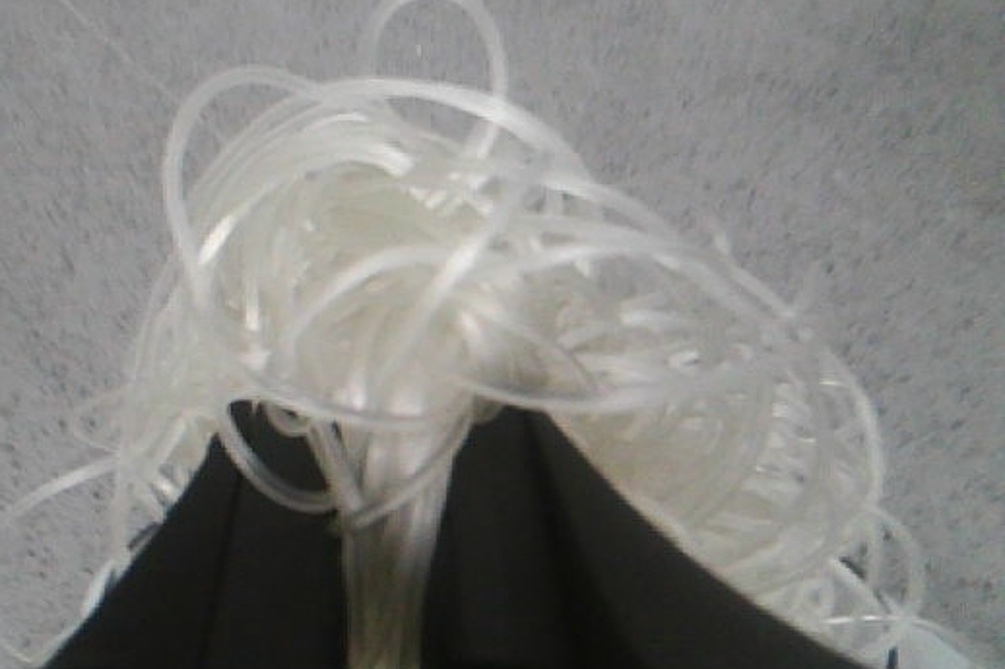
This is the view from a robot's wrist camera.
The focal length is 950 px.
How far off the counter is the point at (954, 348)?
It's 0 mm up.
